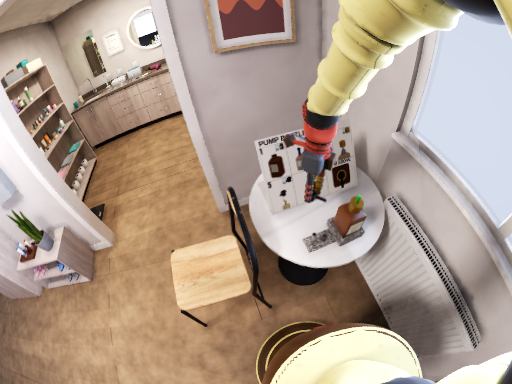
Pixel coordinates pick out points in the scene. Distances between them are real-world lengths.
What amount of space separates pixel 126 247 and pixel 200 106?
1.408m

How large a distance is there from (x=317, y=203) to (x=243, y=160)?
28.82 inches

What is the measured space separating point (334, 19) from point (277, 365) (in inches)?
53.01

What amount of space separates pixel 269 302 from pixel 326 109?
1.265 metres

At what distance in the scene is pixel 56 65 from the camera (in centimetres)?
170.9

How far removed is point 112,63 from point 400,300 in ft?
14.109

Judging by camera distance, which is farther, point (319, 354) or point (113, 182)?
point (113, 182)

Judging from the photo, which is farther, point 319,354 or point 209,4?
point 209,4

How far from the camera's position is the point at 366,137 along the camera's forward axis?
946mm

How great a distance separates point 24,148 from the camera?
72.0cm

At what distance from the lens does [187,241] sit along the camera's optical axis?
5.272 feet

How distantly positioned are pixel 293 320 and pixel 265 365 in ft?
1.259

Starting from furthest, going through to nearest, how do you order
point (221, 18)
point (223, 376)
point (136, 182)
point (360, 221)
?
1. point (136, 182)
2. point (223, 376)
3. point (221, 18)
4. point (360, 221)

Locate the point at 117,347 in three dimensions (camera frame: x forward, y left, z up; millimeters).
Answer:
(1027, 1041, -1169)

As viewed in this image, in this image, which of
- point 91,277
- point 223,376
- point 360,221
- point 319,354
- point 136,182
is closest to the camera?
point 319,354

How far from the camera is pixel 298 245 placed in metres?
0.741

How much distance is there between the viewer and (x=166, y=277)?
1413 mm

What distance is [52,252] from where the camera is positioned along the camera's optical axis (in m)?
1.074

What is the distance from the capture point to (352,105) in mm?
959

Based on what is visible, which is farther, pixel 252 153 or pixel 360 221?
pixel 252 153

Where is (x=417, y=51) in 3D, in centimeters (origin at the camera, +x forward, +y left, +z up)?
(45.9, -56.2, 48.9)

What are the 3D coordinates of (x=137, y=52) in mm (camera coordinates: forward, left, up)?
(2424, 1862, 2192)

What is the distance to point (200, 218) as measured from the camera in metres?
1.742
